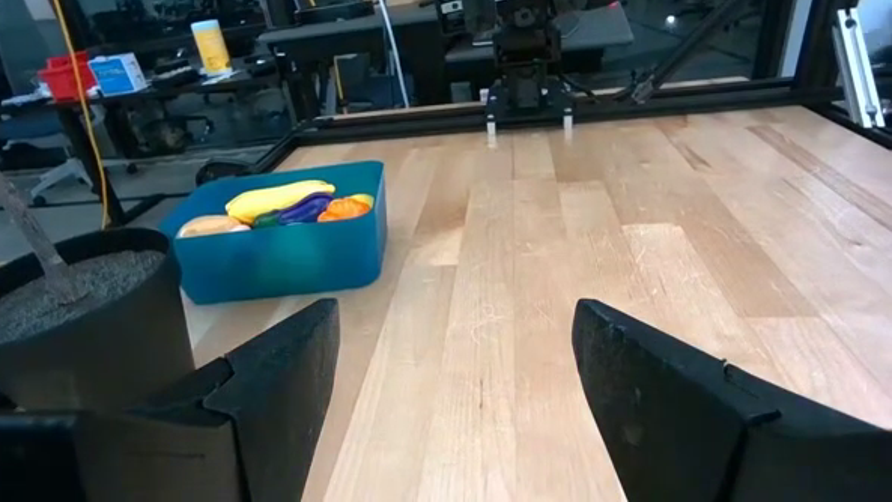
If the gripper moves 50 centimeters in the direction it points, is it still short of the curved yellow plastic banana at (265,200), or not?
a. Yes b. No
b

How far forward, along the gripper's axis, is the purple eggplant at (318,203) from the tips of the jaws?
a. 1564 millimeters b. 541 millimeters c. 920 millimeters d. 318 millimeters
d

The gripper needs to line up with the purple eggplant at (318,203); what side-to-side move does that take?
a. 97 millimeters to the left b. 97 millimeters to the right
a

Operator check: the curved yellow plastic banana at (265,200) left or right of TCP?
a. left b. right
a

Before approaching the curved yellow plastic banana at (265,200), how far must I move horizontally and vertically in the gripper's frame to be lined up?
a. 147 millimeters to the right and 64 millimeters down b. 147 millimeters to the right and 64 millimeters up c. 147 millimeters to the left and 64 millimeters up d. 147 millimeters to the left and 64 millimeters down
d

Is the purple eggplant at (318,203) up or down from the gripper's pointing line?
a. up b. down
b

